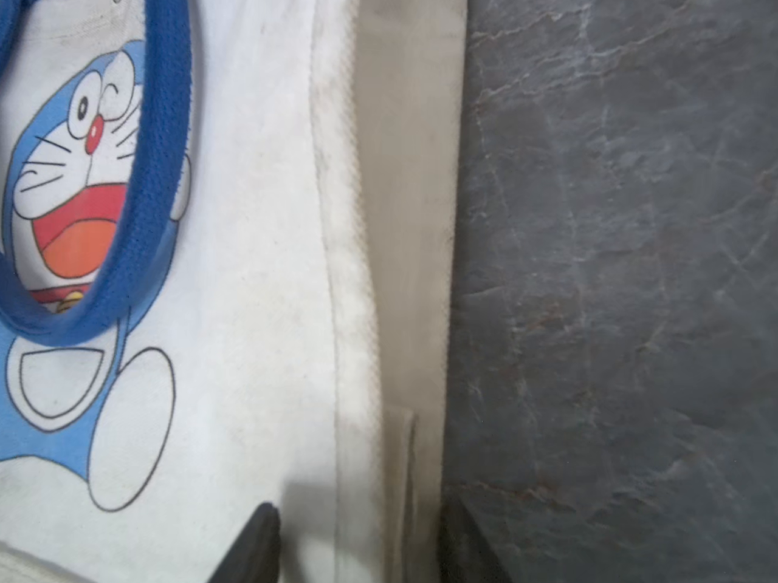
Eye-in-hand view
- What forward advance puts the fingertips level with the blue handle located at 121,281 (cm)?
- Close to 5.2 centimeters.
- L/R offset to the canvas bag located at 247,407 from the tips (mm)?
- Close to 29 millimeters to the left.
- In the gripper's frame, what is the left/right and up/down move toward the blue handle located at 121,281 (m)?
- Move the gripper 0.072 meters to the left and 0.035 meters up.
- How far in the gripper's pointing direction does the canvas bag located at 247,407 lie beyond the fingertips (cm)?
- 2.3 centimeters from the fingertips.
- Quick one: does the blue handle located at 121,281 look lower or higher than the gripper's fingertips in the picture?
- In the picture, the blue handle located at 121,281 appears higher than the gripper's fingertips.
